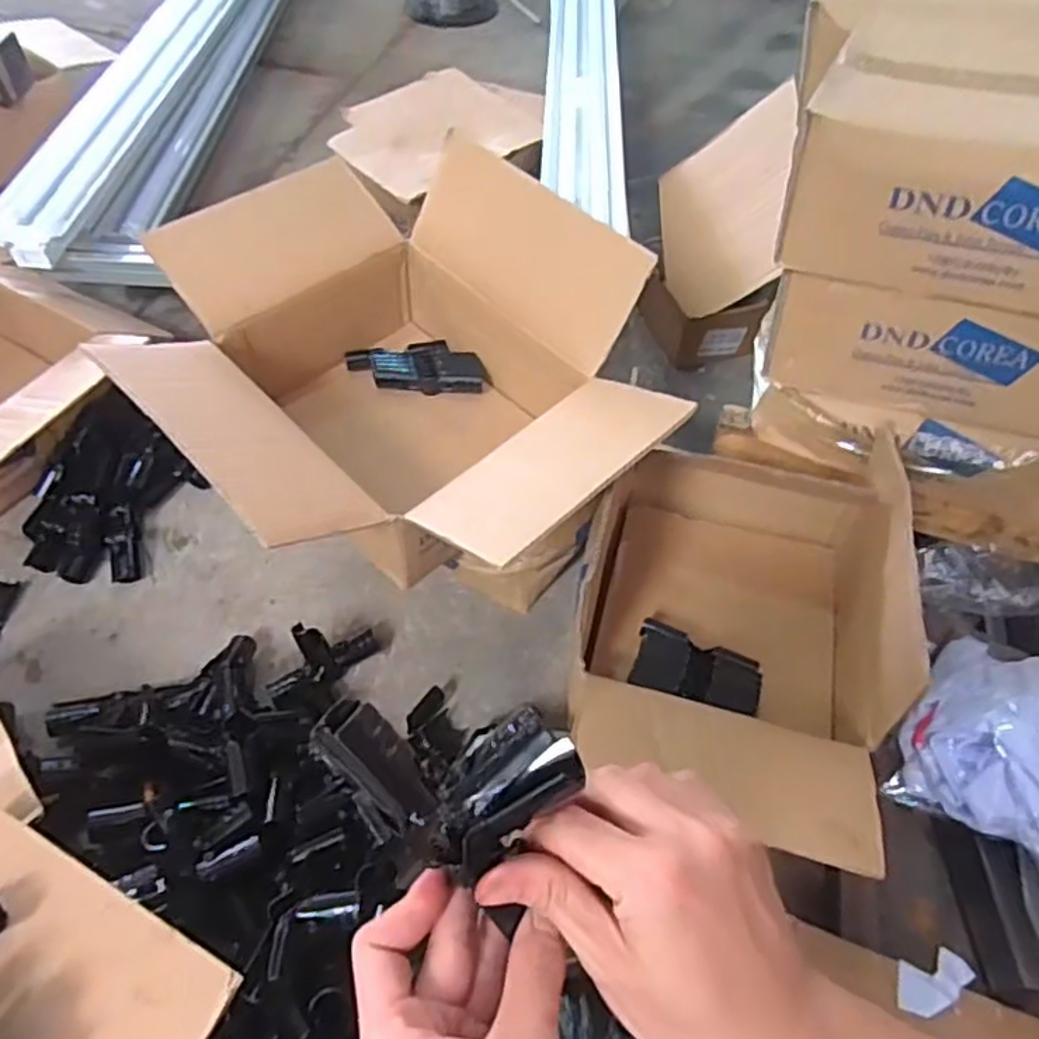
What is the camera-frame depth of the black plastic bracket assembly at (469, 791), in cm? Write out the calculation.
Opposite edges: (343, 699), (490, 868)
True size parallel to the image plane ≈ 9.3 cm
Apparent size = √((490 - 343)² + (868 - 699)²) = 224 px
Focal length ≈ 790 px
Distance = focal length · true size / apparent size = 790 · 9.3 / 224 = 32.8 cm
